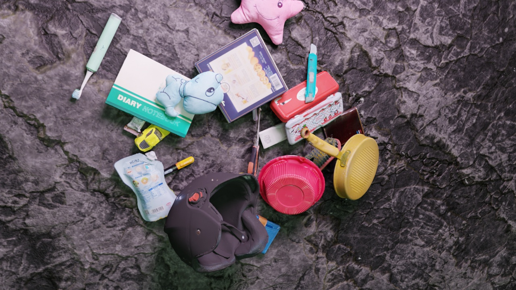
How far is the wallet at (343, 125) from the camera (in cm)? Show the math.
Edges: (325, 137), (360, 119)
Real size across the line of sight ≈ 11.8 cm
Size in pixels = sqrt((360 - 325)^2 + (137 - 119)^2) = 39 px
Focal length ≈ 370 px
Distance from the camera = focal length * real size / size in pixels = 370 * 11.8 / 39 = 111.9 cm
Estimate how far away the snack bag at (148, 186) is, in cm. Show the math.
Edges: (131, 155), (166, 216)
Real size across the line of sight ≈ 18.6 cm
Size in pixels = sqrt((166 - 131)^2 + (216 - 155)^2) = 70 px
Distance from the camera = focal length * real size / size in pixels = 370 * 18.6 / 70 = 98.3 cm
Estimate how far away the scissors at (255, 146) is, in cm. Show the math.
Edges: (258, 108), (252, 174)
Real size across the line of sight ≈ 18.1 cm
Size in pixels = sqrt((258 - 252)^2 + (174 - 108)^2) = 66 px
Distance from the camera = focal length * real size / size in pixels = 370 * 18.1 / 66 = 101.5 cm
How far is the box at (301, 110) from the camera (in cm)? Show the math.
Edges: (281, 120), (338, 85)
Real size across the line of sight ≈ 18.9 cm
Size in pixels = sqrt((338 - 281)^2 + (120 - 85)^2) = 67 px
Distance from the camera = focal length * real size / size in pixels = 370 * 18.9 / 67 = 104.4 cm
